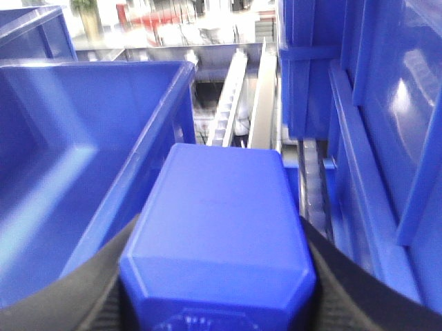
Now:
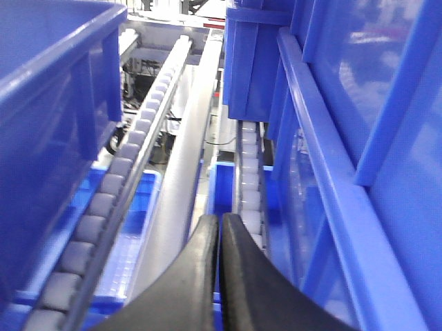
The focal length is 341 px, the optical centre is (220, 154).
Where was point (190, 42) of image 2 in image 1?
[246, 58]
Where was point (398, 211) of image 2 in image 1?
[426, 274]
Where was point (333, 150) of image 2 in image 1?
[379, 210]
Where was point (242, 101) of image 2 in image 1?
[301, 124]
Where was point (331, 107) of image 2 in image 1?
[378, 159]
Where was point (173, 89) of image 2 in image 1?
[236, 113]
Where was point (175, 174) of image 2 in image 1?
hidden
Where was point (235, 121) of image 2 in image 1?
[296, 139]
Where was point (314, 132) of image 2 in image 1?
[363, 190]
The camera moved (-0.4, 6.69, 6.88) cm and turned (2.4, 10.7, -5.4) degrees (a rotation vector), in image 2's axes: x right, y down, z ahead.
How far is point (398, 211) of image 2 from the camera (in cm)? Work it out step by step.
In image 1: (426, 274)
Lens distortion: small
With the camera's turn undone = (426, 274) rotated by (-2.4, -10.7, 5.4) degrees = (338, 294)
Disparity in y = 294 - 211 = 83 px
Pixels from centre = 294 - 154 = 140 px
Depth = (focal length * move down - pixels from centre * move ahead) / disparity = (341 * 6.69 - 140 * 6.88) / 83 = (2281.29 - 963.2) / 83 = 1318.09 / 83 = 15.9 cm
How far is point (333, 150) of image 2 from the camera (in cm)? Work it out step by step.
In image 1: (379, 210)
Lens distortion: small
With the camera's turn undone = (379, 210) rotated by (-2.4, -10.7, 5.4) degrees = (302, 232)
Disparity in y = 232 - 150 = 82 px
Pixels from centre = 232 - 154 = 78 px
Depth = (focal length * move down - pixels from centre * move ahead) / disparity = (341 * 6.69 - 78 * 6.88) / 82 = (2281.29 - 536.64) / 82 = 1744.65 / 82 = 21.3 cm
